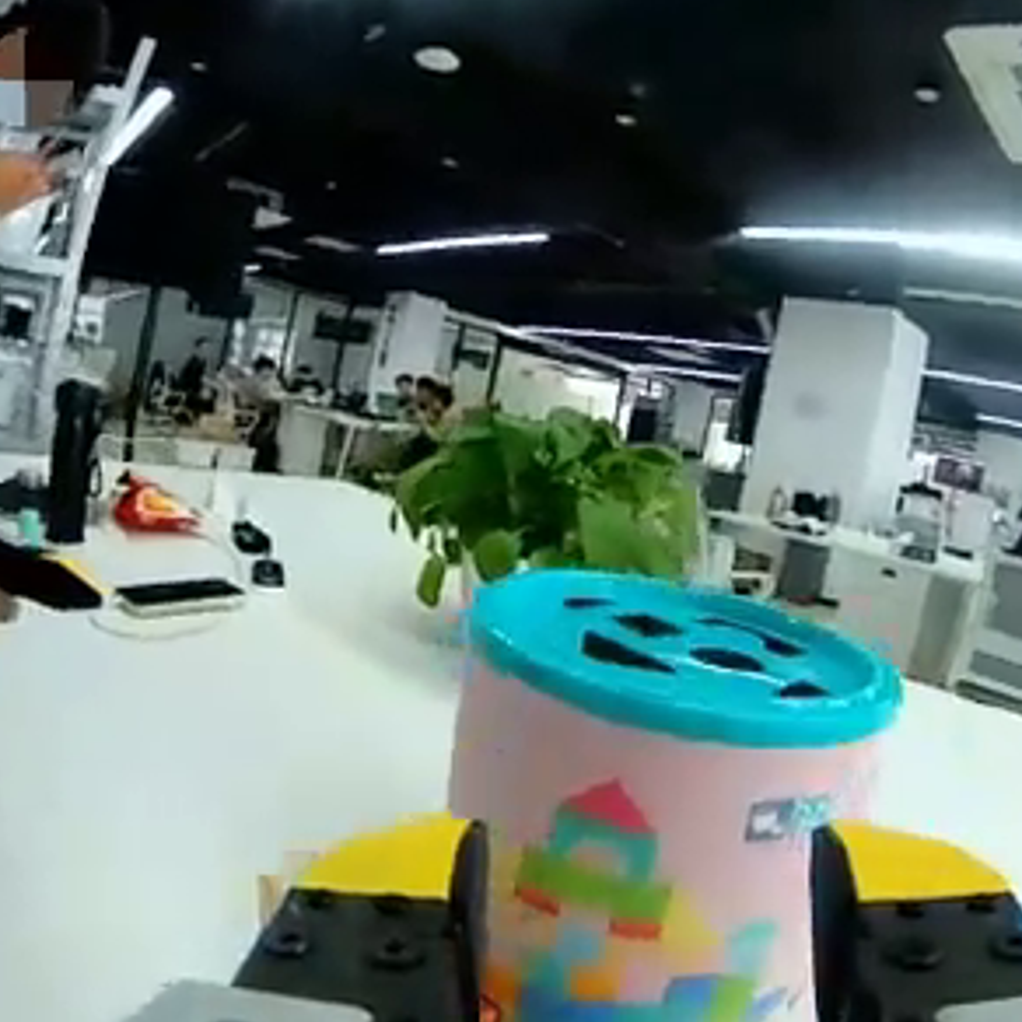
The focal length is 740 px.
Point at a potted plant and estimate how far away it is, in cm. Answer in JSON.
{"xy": [512, 491], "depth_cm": 73.6}
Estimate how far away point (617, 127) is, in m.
3.594
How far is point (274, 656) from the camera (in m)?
0.681
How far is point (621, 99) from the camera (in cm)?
327.8
